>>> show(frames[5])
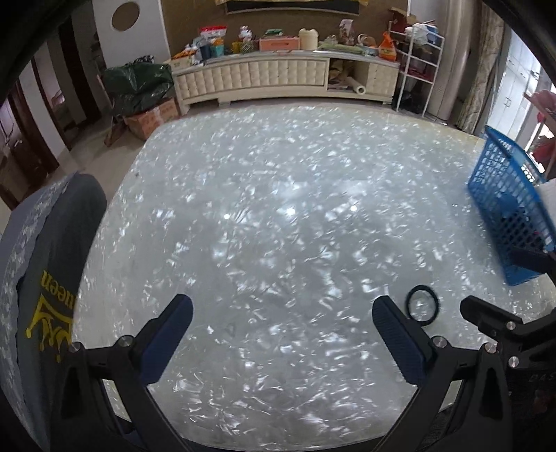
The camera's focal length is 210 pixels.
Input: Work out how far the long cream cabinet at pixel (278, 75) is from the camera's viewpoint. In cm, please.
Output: 119.5 cm.
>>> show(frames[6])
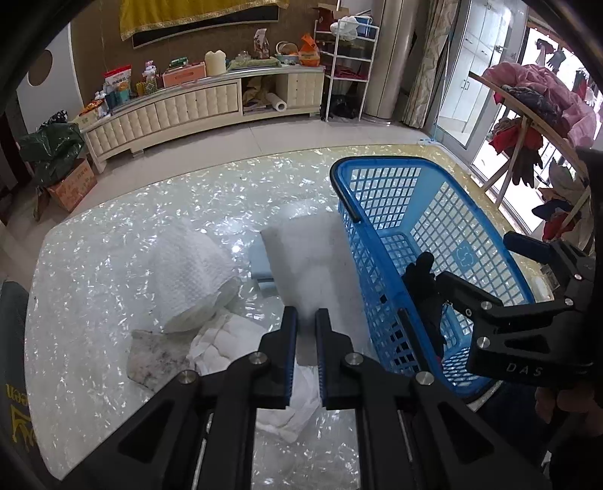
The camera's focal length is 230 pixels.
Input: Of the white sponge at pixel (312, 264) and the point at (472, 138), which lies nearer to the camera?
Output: The white sponge at pixel (312, 264).
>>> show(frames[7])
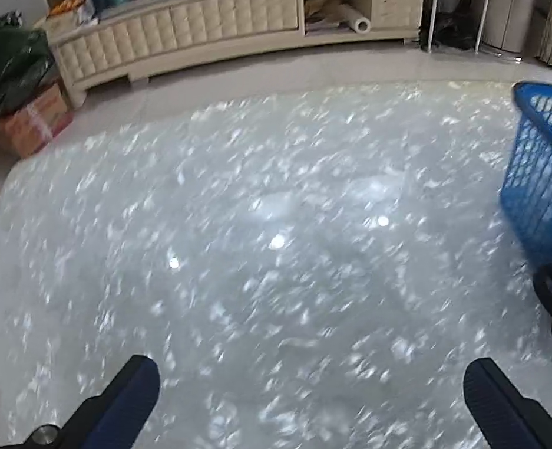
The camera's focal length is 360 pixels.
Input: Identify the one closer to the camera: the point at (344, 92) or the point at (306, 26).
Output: The point at (344, 92).
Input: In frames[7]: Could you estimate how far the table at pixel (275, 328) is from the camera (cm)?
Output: 27.6 cm.
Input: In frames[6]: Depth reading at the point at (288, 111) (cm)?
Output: 140.7 cm.
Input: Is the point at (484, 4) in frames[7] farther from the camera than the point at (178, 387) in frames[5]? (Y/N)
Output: Y.
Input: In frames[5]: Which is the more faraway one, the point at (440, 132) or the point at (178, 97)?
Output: The point at (178, 97).
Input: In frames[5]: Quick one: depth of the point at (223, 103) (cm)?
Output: 134.2 cm.
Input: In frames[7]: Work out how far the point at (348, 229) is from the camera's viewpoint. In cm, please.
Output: 33.0 cm.
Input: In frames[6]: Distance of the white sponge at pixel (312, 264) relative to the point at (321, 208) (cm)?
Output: 26.7 cm.
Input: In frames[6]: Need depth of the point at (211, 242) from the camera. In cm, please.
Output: 27.7 cm.
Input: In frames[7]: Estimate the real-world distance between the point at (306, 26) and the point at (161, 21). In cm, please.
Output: 65.1 cm.
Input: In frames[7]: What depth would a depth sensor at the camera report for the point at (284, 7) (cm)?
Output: 135.4 cm.
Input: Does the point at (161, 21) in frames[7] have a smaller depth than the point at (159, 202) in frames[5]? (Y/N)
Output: N.
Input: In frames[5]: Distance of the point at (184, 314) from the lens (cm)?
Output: 9.4 cm.
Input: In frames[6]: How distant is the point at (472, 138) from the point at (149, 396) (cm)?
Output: 215.1 cm.
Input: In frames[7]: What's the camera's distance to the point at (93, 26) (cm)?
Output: 121.4 cm.
